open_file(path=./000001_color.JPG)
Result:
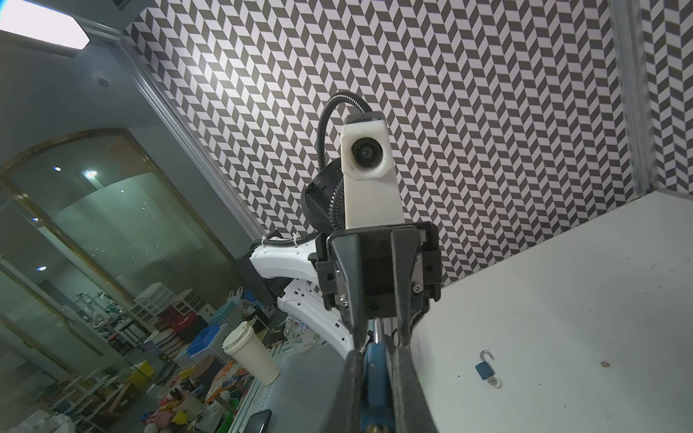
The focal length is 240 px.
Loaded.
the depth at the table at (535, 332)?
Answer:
47.0 centimeters
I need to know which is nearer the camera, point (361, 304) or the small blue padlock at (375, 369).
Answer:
The small blue padlock at (375, 369)
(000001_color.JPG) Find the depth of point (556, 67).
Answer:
55.4 centimeters
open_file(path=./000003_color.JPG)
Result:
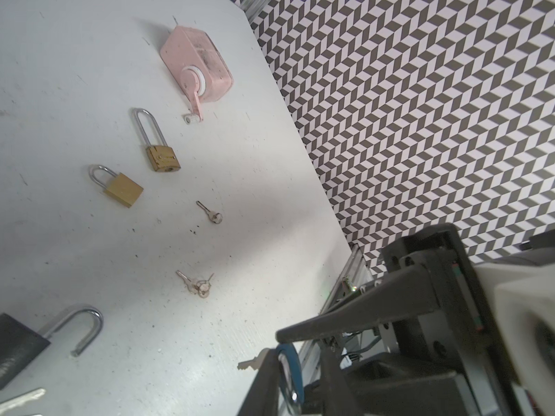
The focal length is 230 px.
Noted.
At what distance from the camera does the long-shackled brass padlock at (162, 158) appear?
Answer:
28.7 centimeters
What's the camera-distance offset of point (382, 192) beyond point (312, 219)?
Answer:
11.2 centimeters
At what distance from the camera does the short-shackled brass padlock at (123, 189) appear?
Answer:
24.1 centimeters
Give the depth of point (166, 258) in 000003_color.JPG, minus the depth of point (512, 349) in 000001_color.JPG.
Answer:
-21.3 centimeters
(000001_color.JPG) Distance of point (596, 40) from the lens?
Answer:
53.1 centimeters
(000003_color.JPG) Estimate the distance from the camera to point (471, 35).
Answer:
50.7 centimeters
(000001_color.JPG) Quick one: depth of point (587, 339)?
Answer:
41.7 centimeters
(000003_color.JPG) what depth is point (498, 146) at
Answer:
51.7 centimeters
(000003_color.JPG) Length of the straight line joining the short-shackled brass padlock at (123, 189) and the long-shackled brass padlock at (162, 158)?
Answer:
6.1 centimeters
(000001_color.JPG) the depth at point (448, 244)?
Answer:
72.7 centimeters
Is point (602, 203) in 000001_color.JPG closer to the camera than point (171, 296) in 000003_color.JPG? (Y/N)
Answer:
N
